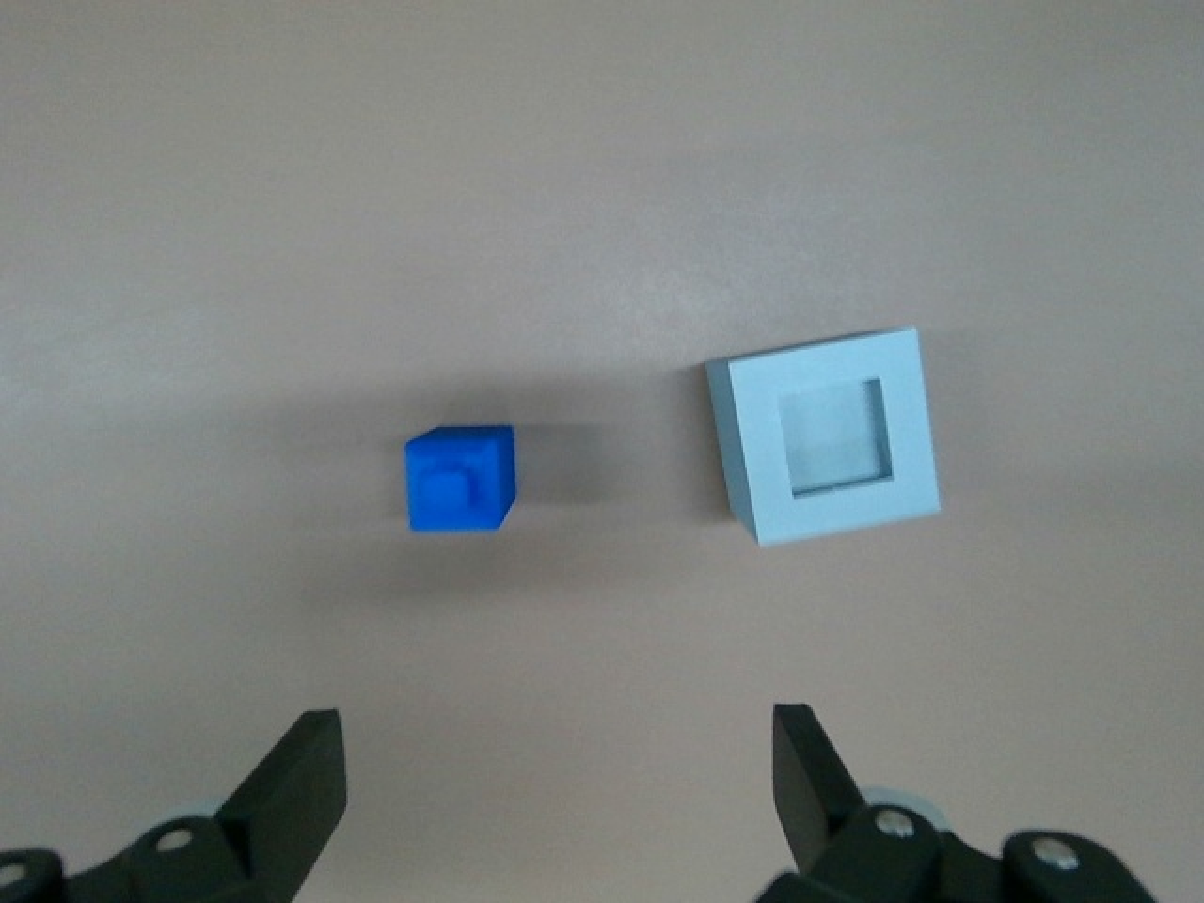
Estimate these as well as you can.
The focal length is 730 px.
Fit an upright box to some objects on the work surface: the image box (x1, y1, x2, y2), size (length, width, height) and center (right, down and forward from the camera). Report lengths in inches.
1. blue cube: [404, 425, 517, 532], [1.8, 1.8, 3.2], [-2.7, 0.4, 14.9] in

